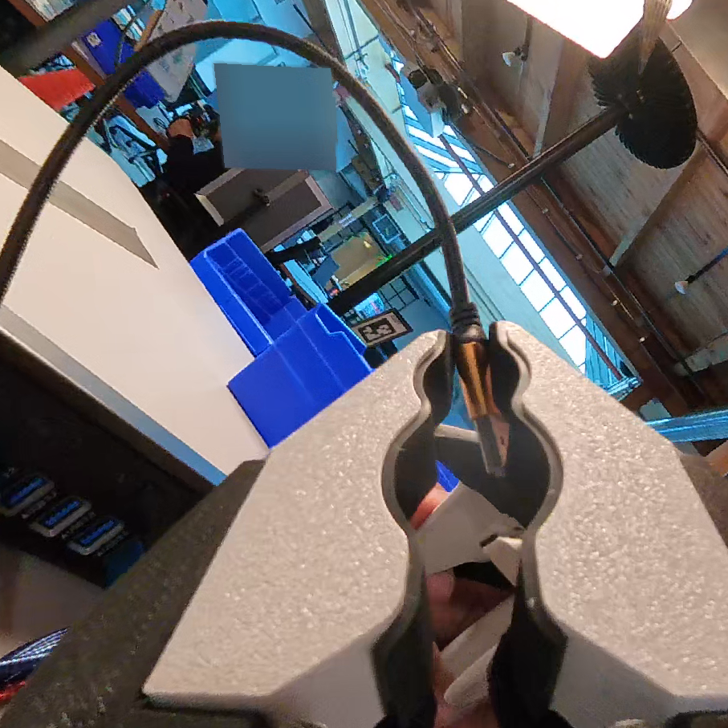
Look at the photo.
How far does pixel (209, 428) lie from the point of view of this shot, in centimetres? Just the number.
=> 44.5
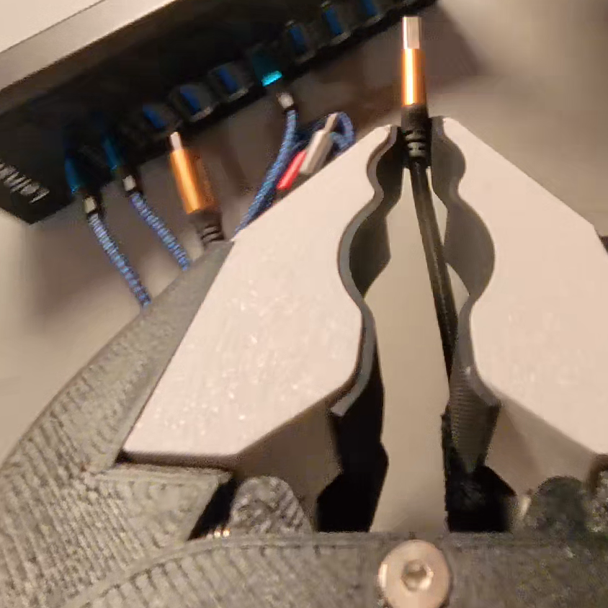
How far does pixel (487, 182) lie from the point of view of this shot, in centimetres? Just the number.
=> 10.1
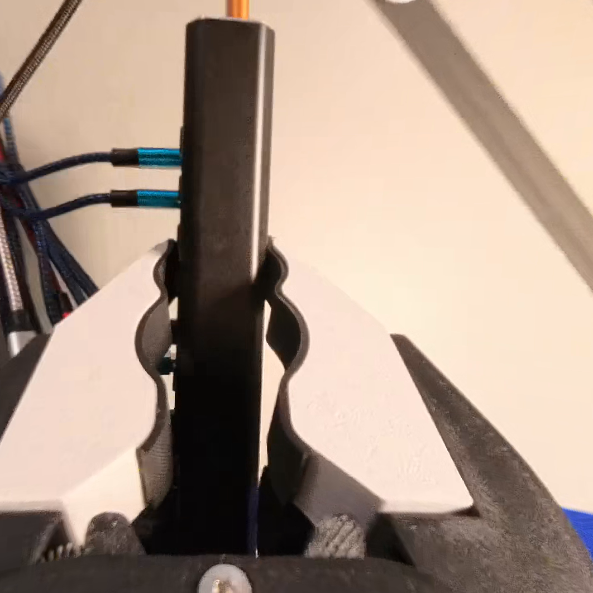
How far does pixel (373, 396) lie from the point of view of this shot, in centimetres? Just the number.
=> 8.6
